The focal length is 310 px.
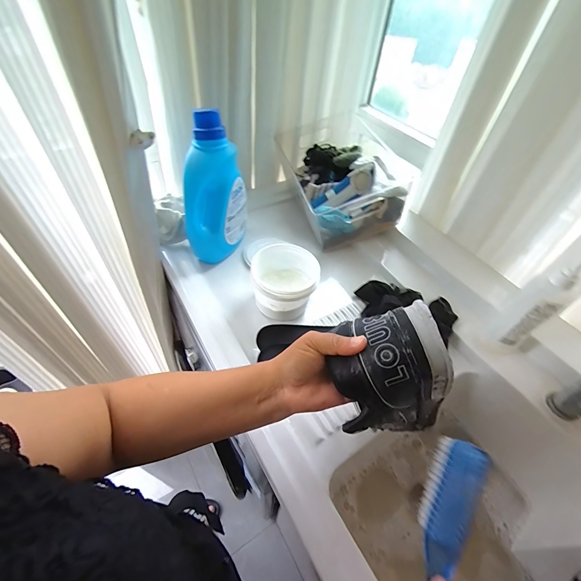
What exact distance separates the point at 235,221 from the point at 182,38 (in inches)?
12.80

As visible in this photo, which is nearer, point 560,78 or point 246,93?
point 560,78

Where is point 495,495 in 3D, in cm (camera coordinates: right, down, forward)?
(37.3, 37.3, 56.3)

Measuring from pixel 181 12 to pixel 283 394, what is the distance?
62.6 centimetres

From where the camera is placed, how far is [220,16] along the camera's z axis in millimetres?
539

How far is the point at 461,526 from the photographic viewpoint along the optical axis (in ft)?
0.95

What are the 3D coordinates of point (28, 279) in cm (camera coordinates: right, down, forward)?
(-50.1, -2.2, 59.1)

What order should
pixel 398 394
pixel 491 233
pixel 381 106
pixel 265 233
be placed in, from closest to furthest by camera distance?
pixel 398 394 < pixel 491 233 < pixel 265 233 < pixel 381 106

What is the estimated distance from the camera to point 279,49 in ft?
2.11

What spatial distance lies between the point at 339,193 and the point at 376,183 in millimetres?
88

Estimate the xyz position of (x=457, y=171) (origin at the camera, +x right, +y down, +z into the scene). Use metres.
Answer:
(0.362, -0.259, 0.671)

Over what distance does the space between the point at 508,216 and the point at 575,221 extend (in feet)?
0.33

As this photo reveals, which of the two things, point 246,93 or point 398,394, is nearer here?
point 398,394

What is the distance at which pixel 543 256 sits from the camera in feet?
1.99

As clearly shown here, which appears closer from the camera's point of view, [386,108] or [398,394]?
[398,394]

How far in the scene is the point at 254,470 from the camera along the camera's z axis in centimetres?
60.7

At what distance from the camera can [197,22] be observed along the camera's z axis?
0.53 meters

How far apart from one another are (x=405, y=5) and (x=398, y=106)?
270 millimetres

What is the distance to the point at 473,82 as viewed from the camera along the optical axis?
555 millimetres

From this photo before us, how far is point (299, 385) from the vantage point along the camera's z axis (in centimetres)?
31.2

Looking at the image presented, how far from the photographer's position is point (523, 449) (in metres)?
0.55

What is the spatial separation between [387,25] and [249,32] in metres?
0.51

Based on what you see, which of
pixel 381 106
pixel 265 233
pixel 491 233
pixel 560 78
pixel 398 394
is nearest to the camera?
pixel 398 394
